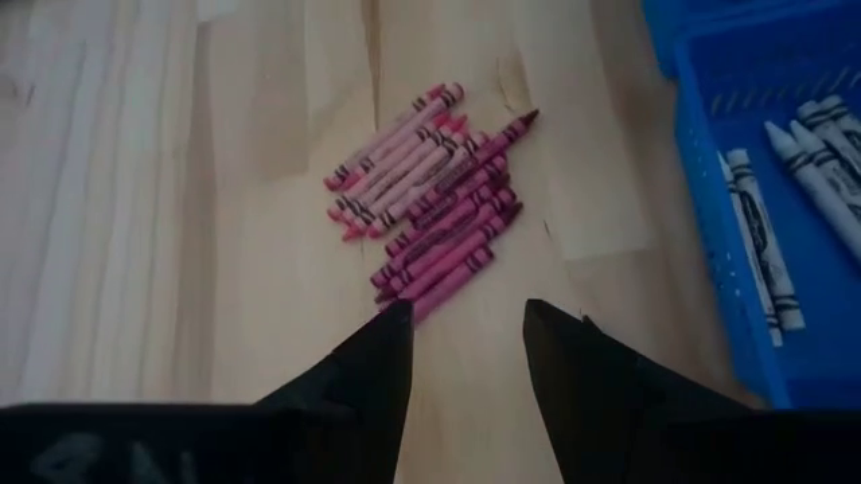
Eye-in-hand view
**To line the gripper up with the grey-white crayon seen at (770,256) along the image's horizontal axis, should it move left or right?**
right

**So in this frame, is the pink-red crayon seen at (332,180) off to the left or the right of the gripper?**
left

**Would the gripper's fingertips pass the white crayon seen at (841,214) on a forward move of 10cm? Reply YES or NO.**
YES

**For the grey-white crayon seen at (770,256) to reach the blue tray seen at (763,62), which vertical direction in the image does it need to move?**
up

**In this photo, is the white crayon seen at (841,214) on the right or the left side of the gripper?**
right

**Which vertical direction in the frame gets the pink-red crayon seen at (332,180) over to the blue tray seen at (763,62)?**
up

